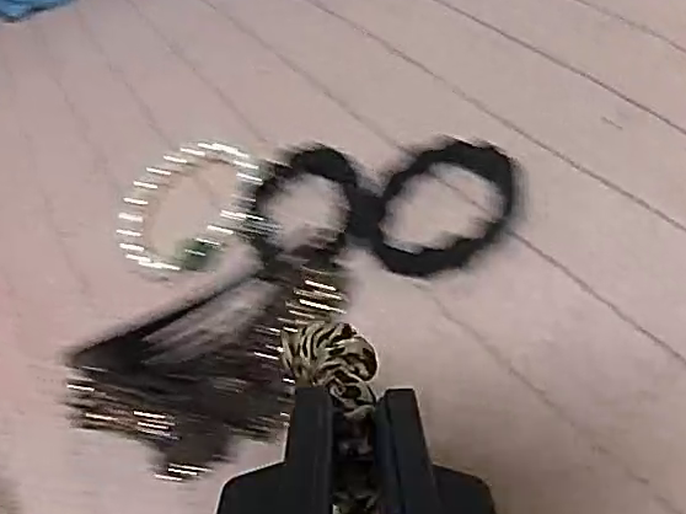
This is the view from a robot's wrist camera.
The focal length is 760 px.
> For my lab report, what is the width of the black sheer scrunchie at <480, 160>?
About 5.8cm, judging by the image.
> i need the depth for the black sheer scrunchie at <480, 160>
Maybe 26.3cm.
